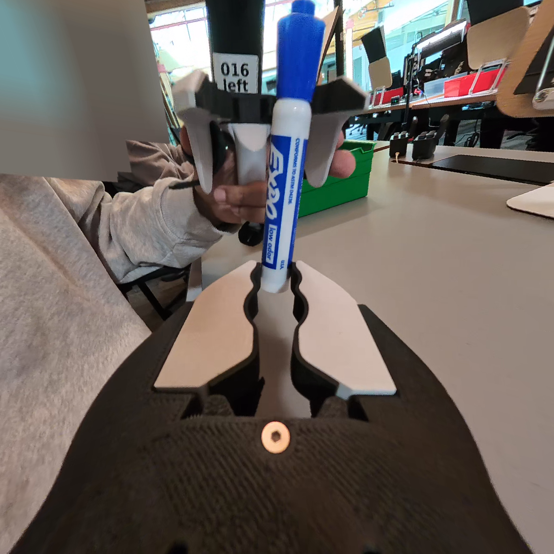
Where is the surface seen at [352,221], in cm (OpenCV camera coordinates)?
(13.8, -10.1, 42.6)

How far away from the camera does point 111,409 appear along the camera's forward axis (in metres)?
0.059

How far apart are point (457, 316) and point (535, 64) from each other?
334 mm

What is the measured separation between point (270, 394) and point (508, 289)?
10.08 inches

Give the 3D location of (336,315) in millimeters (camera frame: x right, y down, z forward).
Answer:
(23, 15, 91)

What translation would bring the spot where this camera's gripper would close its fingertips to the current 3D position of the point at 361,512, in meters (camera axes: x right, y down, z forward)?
(0.015, 0.048, -0.105)

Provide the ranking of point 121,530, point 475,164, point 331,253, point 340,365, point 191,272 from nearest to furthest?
point 121,530 < point 340,365 < point 331,253 < point 191,272 < point 475,164

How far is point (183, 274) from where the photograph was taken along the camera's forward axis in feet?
5.428

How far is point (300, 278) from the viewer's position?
0.374ft

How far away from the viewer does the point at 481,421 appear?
0.154 m

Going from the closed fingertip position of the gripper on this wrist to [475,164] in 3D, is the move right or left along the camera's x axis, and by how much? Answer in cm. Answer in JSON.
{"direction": "right", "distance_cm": 45.1}

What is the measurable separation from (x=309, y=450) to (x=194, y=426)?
0.025 metres

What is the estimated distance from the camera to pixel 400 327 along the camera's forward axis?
224mm

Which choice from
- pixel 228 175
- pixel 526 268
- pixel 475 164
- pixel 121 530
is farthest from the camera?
pixel 475 164

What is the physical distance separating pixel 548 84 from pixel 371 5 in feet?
24.450

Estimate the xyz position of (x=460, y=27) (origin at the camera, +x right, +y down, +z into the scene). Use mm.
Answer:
(1204, -1642, 1528)

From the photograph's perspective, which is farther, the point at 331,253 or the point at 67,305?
the point at 331,253

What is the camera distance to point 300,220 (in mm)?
483

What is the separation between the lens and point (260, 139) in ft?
0.623

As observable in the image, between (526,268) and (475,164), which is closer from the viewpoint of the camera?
(526,268)

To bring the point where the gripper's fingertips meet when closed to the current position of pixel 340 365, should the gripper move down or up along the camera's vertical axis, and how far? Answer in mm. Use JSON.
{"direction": "down", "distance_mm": 34}

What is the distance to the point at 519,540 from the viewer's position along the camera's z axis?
0.136 ft

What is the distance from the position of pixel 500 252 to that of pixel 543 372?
165 mm

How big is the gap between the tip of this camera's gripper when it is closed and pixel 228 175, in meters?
0.124

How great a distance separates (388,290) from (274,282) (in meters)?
0.187

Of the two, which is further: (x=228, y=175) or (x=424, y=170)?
(x=424, y=170)

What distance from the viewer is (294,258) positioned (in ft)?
1.213
